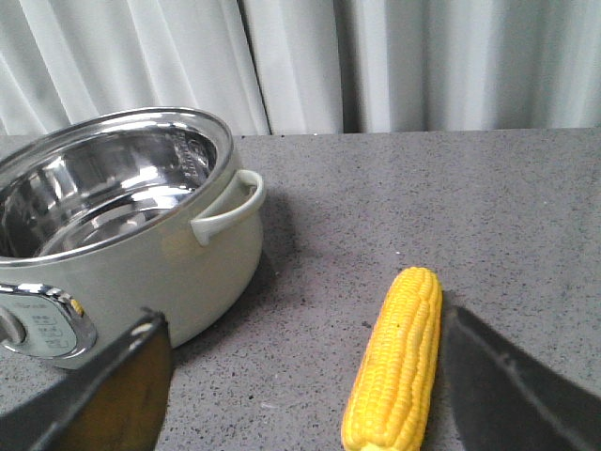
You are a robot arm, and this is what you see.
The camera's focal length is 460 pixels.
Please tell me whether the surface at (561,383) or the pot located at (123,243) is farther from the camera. the pot located at (123,243)
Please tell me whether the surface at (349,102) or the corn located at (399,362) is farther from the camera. the surface at (349,102)
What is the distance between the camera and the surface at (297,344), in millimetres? 379 millimetres
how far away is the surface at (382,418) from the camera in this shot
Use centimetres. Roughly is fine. 27 centimetres
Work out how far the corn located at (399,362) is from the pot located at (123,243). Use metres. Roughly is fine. 0.20 metres
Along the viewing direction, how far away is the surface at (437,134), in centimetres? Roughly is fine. 61 centimetres
